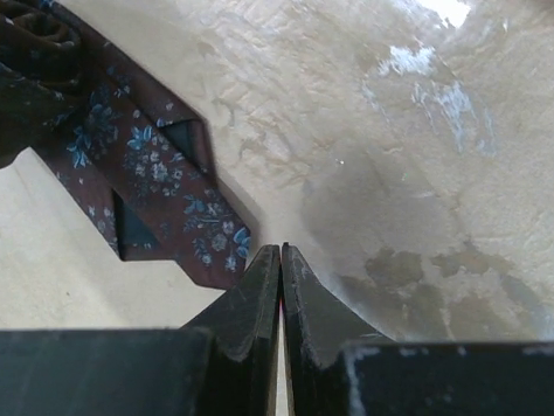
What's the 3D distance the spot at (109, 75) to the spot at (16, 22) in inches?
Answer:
Close to 1.6 inches.
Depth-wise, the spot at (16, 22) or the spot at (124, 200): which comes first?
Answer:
The spot at (16, 22) is the nearer one.
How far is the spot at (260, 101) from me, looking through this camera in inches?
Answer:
Depth: 6.8 inches.
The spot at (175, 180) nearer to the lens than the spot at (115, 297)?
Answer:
Yes.
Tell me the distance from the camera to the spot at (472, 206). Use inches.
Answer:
That's 5.7 inches.
